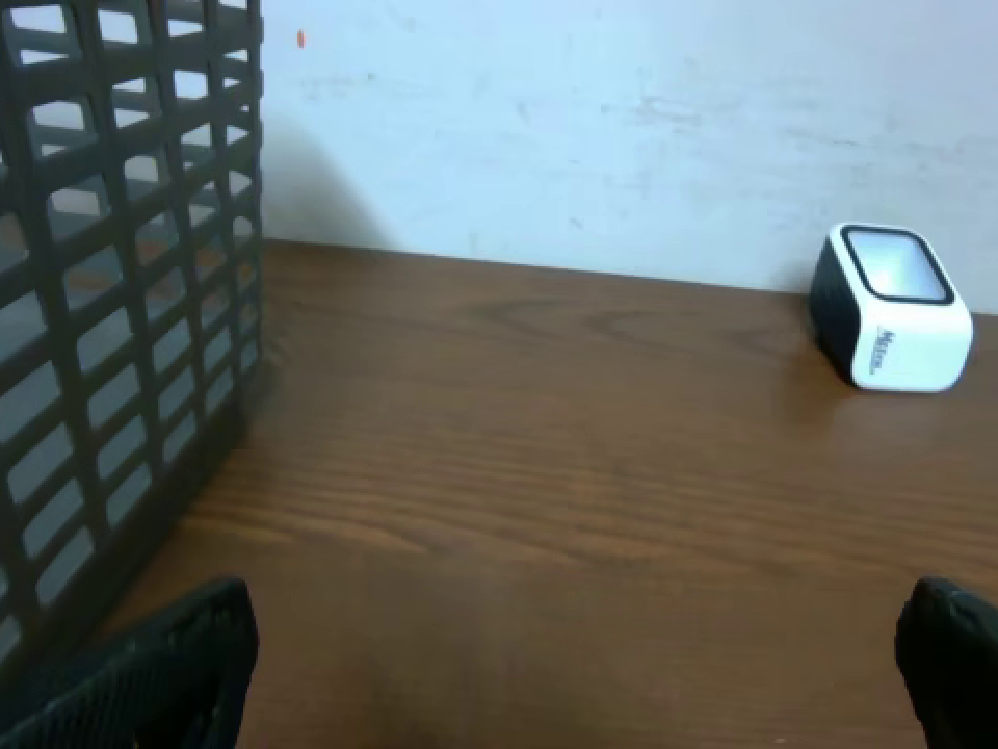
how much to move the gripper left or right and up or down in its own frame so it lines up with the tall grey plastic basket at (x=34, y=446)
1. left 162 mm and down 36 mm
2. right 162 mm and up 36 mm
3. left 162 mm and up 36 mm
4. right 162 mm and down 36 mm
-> 1.
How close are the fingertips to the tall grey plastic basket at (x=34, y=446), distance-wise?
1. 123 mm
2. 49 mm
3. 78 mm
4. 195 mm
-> 4.
